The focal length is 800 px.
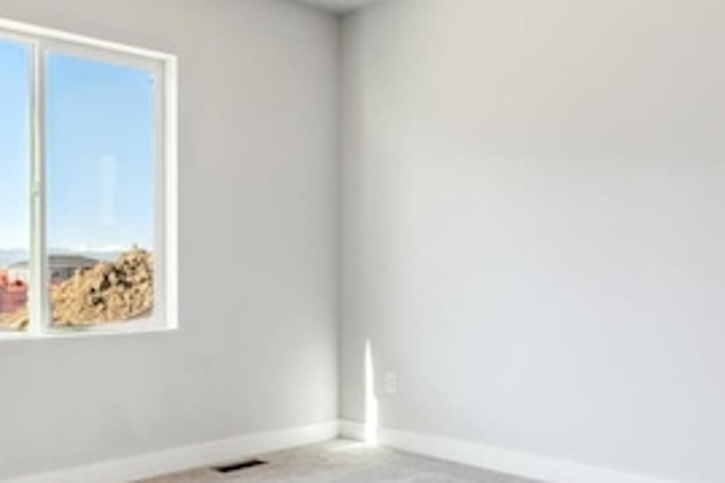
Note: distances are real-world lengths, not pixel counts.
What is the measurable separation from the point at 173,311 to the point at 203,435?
2.26ft

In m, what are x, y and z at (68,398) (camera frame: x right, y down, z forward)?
(-1.38, 0.73, 3.56)

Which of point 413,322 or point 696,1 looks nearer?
point 696,1

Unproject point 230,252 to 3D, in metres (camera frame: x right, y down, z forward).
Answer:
(-0.74, 0.06, 4.35)

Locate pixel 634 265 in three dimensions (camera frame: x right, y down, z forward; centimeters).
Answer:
(119, 12, 390)

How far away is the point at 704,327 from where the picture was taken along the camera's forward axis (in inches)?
145

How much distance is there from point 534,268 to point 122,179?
2.13 m

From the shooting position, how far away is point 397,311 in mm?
4720

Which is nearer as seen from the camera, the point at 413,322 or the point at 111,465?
the point at 111,465

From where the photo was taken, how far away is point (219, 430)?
13.9ft

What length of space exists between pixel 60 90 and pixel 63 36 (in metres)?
0.25

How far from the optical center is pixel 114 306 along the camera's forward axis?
12.9ft

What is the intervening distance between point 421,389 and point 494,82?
1706 mm

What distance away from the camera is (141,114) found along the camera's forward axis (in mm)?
4083

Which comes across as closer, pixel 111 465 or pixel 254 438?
pixel 111 465

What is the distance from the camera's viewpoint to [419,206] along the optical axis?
15.2ft

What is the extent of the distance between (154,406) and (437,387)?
1563 millimetres

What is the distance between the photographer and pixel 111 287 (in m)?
3.91

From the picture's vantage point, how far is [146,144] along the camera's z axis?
4091 millimetres

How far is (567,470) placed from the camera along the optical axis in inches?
159

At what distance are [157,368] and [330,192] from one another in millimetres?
1602
